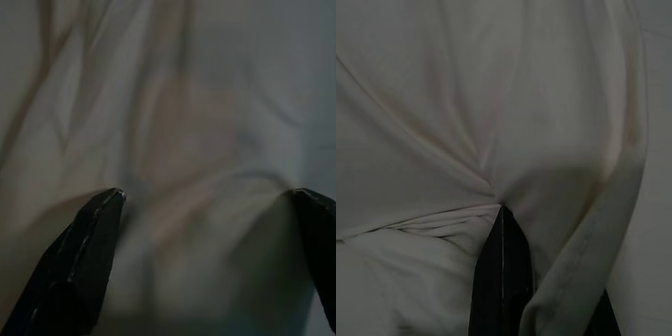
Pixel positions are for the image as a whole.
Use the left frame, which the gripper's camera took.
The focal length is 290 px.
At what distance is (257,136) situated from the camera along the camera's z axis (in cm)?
10.9

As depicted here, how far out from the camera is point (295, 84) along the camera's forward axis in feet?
0.367

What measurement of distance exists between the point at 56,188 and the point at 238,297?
80 mm

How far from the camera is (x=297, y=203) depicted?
9.9cm

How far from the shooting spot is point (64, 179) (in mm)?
120

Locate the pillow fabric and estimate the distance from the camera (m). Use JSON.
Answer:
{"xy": [198, 141], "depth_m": 0.111}

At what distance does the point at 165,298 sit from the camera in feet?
0.318

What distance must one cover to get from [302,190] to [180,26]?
0.286ft

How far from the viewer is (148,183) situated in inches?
4.41

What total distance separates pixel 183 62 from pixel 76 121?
52mm

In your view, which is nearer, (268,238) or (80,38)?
(268,238)

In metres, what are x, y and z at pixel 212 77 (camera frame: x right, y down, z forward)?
(0.019, -0.038, 0.118)

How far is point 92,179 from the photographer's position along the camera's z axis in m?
0.120

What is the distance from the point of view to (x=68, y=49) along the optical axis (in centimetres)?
13.9

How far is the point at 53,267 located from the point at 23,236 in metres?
0.039

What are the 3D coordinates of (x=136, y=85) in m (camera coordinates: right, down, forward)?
(-0.013, -0.036, 0.125)
